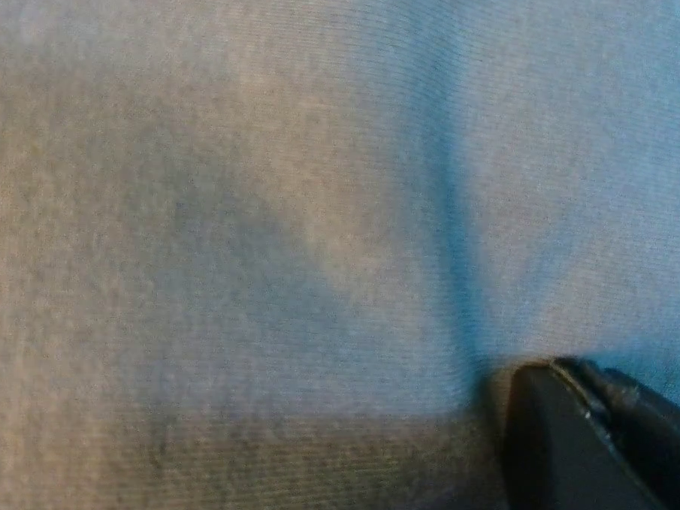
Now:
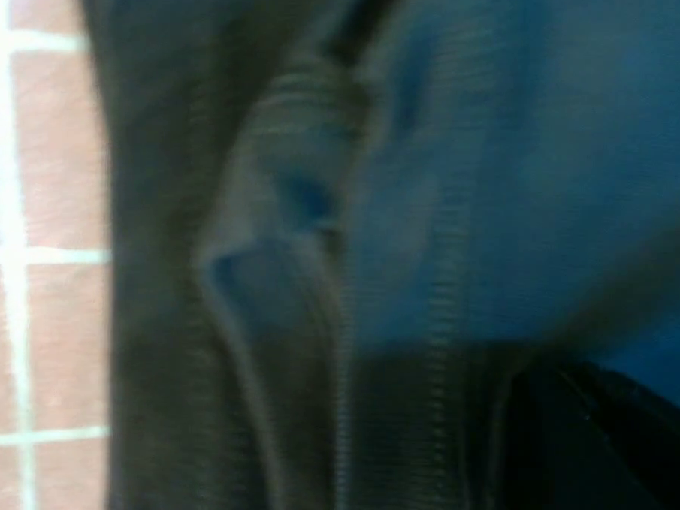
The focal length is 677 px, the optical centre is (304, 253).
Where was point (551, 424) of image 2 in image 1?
on the gripper
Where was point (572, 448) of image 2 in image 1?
on the gripper
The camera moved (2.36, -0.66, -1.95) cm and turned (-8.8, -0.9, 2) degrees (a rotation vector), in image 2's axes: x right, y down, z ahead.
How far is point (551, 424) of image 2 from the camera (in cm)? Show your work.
Same point in image 1: it moves with the camera, so can't triangulate
Depth by eye ≈ 9.8 cm
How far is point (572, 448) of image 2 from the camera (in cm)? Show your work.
Same point in image 1: it moves with the camera, so can't triangulate
Depth by eye ≈ 9.2 cm
